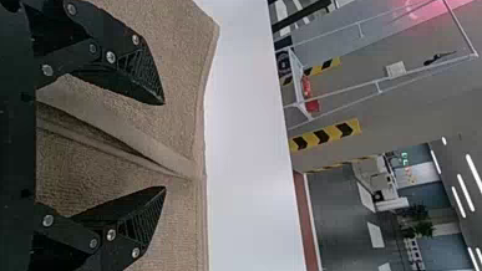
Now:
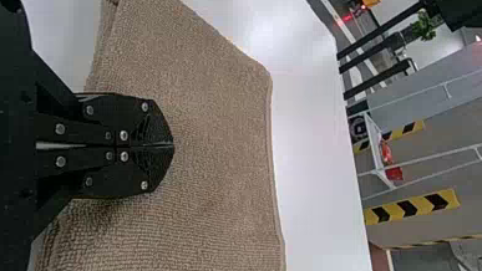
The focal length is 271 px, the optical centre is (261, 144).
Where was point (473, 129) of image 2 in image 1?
[377, 67]
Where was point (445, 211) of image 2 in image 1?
[350, 137]
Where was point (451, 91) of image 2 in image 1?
[363, 30]
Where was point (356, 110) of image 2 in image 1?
[281, 45]
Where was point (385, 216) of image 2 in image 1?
[303, 145]
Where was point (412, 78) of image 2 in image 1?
[332, 16]
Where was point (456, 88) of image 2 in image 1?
[367, 28]
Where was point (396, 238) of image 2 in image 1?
[312, 161]
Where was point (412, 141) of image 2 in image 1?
[329, 76]
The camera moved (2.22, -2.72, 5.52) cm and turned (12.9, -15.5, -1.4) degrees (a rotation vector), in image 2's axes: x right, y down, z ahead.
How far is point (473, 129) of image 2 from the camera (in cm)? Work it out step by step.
Same point in image 1: (377, 67)
Lens distortion: small
With the camera's turn undone = (377, 67) rotated by (-12.9, 15.5, 1.4) degrees = (472, 127)
Disparity in y = 127 - 129 = -2 px, too small to triangulate
Estimated depth ≈ 182.7 cm
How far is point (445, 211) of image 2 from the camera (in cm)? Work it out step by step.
Same point in image 1: (350, 137)
Lens distortion: small
With the camera's turn undone = (350, 137) rotated by (-12.9, 15.5, 1.4) degrees = (445, 206)
Disparity in y = 206 - 211 = -5 px, too small to triangulate
Estimated depth ≈ 185.5 cm
